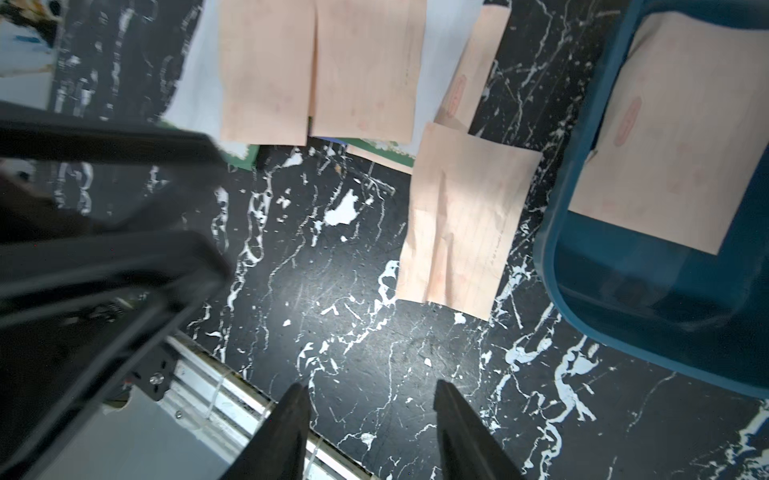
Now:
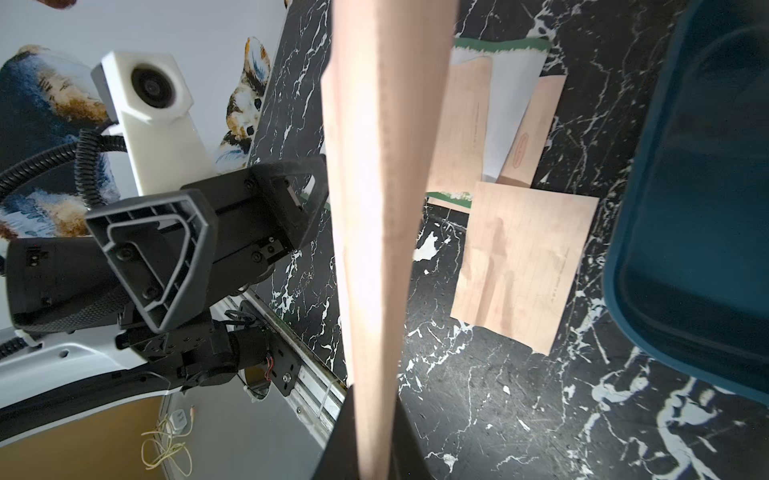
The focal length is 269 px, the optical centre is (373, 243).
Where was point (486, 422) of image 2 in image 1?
[407, 396]
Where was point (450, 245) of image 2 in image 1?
[373, 206]
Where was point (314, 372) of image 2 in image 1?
[197, 366]
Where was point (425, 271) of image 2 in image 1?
[343, 238]
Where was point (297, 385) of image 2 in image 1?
[174, 385]
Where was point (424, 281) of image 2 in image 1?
[341, 249]
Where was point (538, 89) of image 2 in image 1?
[481, 19]
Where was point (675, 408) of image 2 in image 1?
[569, 362]
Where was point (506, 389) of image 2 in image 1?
[427, 361]
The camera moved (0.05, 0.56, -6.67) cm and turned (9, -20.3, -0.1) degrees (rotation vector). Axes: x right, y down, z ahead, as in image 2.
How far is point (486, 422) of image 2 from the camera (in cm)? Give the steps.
Match in image 1: (407, 396)
Lens distortion: small, but non-square pixels can throw off triangulation
Depth ~ 28.1 cm
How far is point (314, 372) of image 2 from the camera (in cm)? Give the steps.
Match in image 1: (197, 366)
Lens distortion: small, but non-square pixels can throw off triangulation
Depth ~ 43.4 cm
